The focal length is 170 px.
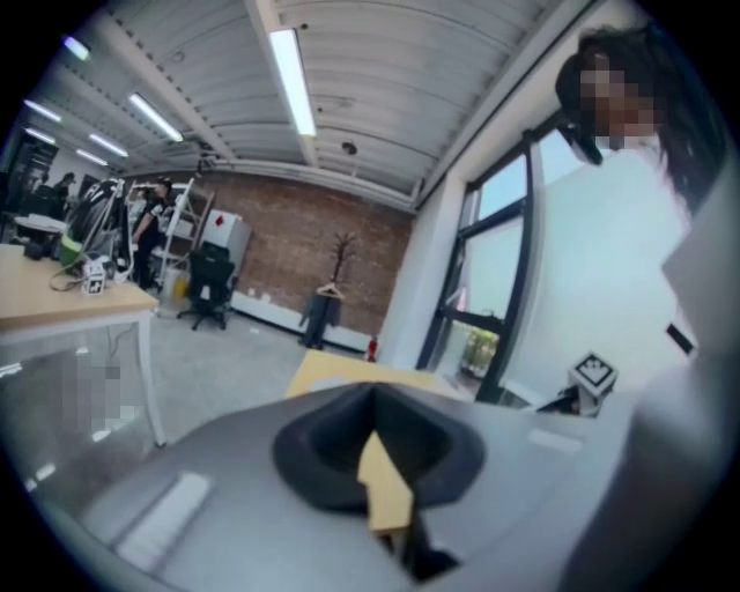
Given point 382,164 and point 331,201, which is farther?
point 331,201

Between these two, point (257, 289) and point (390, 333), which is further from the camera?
point (257, 289)

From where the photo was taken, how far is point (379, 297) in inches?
111.85

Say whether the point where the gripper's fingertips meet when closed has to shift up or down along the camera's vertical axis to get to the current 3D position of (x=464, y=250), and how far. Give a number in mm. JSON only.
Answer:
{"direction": "up", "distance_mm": 538}

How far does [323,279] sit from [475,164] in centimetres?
258.0

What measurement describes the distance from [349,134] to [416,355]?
2868mm

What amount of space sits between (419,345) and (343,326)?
56.45 inches

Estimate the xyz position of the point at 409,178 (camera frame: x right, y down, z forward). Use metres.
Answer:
(0.611, -1.879, 2.430)

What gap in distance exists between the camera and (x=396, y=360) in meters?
1.702

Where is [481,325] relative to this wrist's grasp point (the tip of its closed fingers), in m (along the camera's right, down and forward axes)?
(0.766, 0.153, 0.987)

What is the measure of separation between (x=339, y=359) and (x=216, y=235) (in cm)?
278.9

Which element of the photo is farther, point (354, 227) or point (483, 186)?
point (354, 227)

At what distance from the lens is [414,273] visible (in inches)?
78.71

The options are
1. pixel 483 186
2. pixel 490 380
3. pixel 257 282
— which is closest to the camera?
pixel 490 380

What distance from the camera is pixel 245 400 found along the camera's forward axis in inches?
39.73

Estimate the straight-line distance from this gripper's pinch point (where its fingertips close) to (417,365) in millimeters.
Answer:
1807

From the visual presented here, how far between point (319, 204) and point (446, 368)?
10.037 ft

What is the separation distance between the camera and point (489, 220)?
1236 mm

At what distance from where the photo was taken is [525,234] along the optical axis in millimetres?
815

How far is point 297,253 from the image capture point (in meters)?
2.712

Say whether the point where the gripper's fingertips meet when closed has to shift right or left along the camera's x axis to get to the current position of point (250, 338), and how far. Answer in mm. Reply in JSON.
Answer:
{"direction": "left", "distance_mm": 1626}

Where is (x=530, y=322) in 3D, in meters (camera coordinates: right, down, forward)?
(0.889, 0.145, 0.770)

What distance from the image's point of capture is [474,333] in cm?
135.7

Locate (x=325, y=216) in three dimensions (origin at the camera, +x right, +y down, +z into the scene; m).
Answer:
(-0.778, -1.345, 2.734)

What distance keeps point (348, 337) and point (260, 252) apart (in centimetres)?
209.3

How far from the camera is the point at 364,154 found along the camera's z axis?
2140 millimetres

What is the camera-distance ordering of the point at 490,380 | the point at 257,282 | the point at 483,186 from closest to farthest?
the point at 490,380 < the point at 483,186 < the point at 257,282
